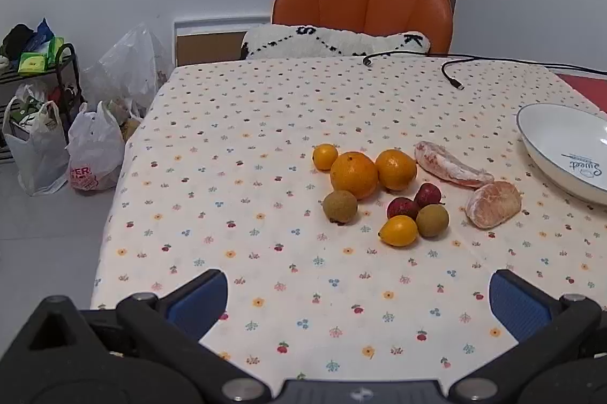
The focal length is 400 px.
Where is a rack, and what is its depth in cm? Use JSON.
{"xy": [65, 109], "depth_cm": 137.1}
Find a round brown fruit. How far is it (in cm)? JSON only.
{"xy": [431, 221], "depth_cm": 31.0}
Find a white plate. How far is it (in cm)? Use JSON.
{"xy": [585, 153], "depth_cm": 45.9}
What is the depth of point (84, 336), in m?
0.07
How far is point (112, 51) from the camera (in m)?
1.30
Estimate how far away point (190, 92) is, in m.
0.49
